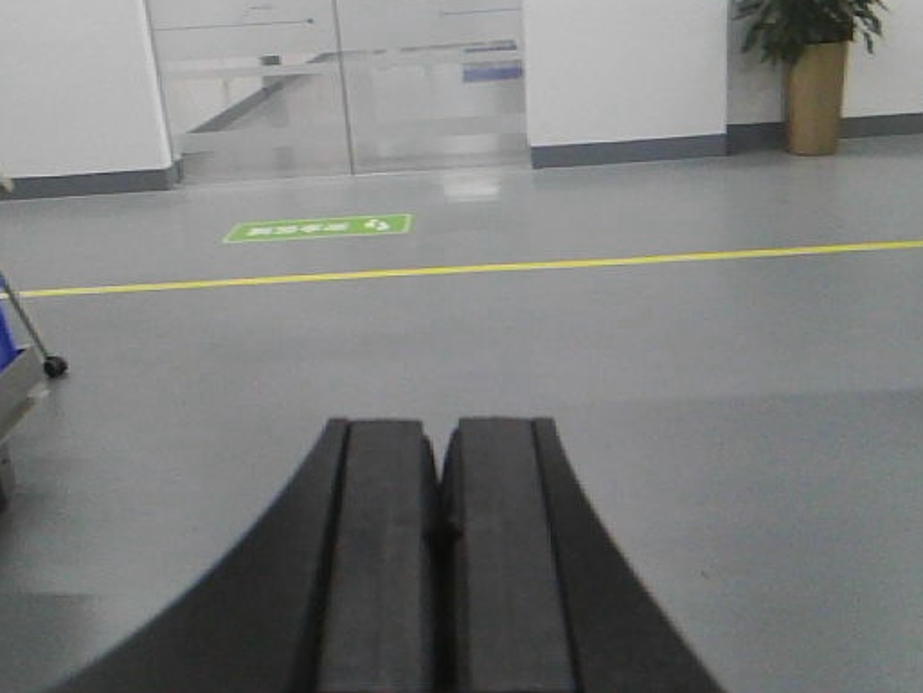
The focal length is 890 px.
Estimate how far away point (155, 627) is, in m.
0.08
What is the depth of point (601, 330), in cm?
242.3
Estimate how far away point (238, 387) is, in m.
2.23
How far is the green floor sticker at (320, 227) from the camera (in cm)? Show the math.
Physical size ≈ 73.3 cm
Endpoints: (229, 232), (410, 223)
Size in the image = √((410 - 229)² + (232 - 223)²) = 181 px
Depth = focal length · physical size / size in the image = 890 · 73.3 / 181 = 360.4 cm
